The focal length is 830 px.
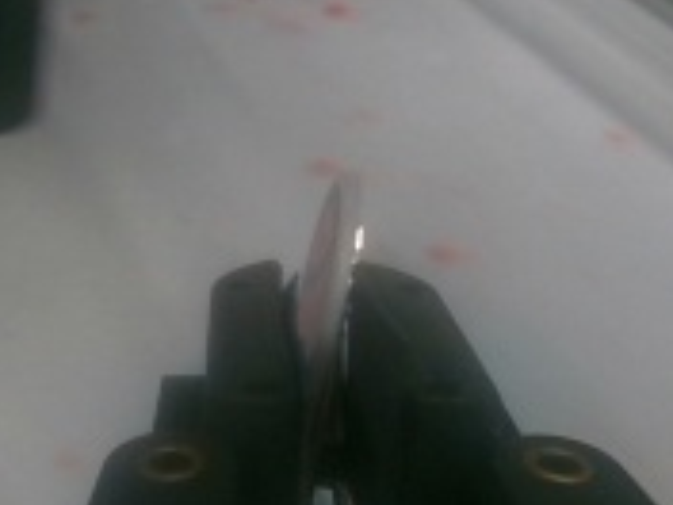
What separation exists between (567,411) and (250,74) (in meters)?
0.094

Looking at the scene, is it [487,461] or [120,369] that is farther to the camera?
[120,369]

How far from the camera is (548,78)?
0.169m

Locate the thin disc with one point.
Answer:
(330, 242)

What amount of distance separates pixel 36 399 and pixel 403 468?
0.264 feet

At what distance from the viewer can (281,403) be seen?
0.075m

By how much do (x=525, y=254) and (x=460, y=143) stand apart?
2.7cm

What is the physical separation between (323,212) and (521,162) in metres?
0.039

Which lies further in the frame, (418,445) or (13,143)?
(13,143)

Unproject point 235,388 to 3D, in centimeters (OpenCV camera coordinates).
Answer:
(-1.0, 1.3, 7.7)

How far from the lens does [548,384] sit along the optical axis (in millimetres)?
129

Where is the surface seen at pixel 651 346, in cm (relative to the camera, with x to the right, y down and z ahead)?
(4.8, 1.5, 13.2)

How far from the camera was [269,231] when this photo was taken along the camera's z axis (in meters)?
0.150

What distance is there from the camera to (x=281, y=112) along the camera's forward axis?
16.8 cm

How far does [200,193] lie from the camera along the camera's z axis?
0.512 ft

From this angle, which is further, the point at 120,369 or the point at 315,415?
the point at 120,369

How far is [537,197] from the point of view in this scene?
15.1cm

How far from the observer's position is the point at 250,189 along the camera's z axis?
0.156 metres
